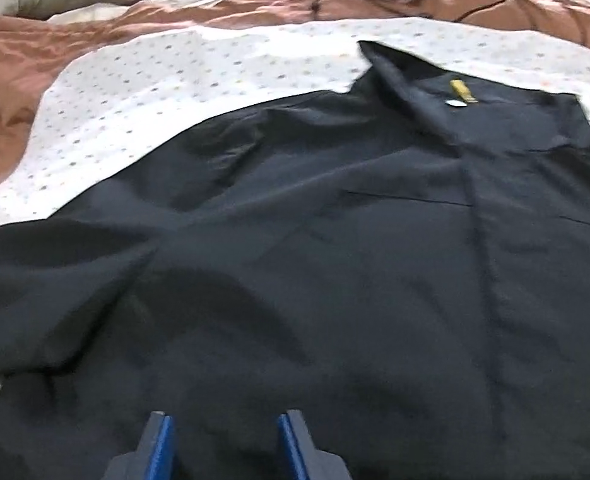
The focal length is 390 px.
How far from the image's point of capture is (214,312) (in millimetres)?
200

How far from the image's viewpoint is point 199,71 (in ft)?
1.57

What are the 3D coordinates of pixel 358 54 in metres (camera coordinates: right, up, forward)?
(0.083, 0.224, 0.429)

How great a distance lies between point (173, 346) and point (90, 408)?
55mm

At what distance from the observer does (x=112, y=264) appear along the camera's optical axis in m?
0.22

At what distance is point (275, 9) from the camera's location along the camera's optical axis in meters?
0.51

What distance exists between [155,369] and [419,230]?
0.17m

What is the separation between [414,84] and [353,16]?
208mm

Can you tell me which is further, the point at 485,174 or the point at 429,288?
the point at 485,174

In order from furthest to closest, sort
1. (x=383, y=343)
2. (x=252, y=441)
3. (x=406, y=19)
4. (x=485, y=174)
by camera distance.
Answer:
(x=406, y=19) → (x=485, y=174) → (x=383, y=343) → (x=252, y=441)

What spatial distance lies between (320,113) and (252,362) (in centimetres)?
23.7

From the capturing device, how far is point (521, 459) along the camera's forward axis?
0.12 m

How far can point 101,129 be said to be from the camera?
17.78 inches

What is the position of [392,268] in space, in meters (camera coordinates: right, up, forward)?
(0.053, -0.014, 0.207)

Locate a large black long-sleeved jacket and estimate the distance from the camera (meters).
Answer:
(343, 281), 0.205 meters

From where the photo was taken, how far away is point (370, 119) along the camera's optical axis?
1.046ft

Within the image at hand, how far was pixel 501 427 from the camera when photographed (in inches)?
5.35

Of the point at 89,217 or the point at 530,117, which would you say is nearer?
the point at 89,217
